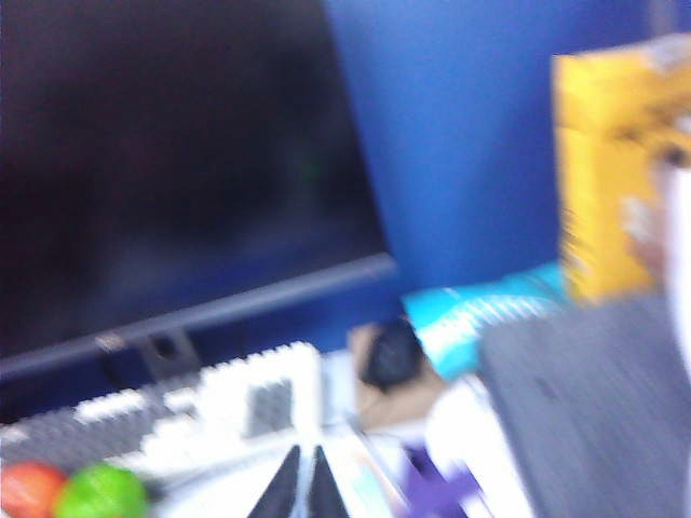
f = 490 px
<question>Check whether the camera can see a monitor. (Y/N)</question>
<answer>Y.</answer>
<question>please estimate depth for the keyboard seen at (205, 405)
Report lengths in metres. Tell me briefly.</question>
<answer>It's 0.593 m away.</answer>
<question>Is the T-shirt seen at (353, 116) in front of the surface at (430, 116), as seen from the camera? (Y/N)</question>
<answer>I can't see the T-shirt here.</answer>
